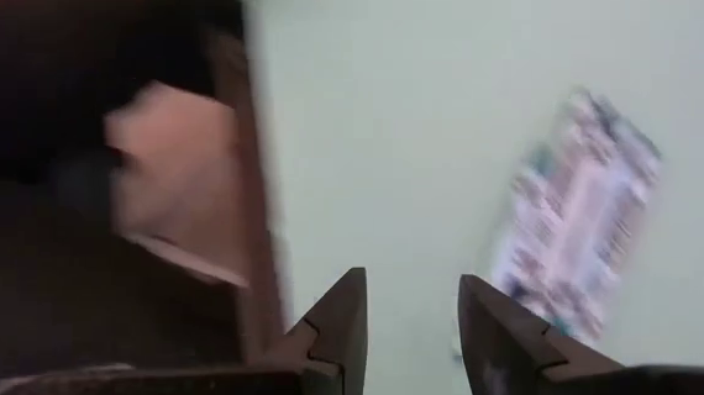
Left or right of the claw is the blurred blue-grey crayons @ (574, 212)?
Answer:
right
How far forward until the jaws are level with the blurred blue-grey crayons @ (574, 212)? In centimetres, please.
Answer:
4.7
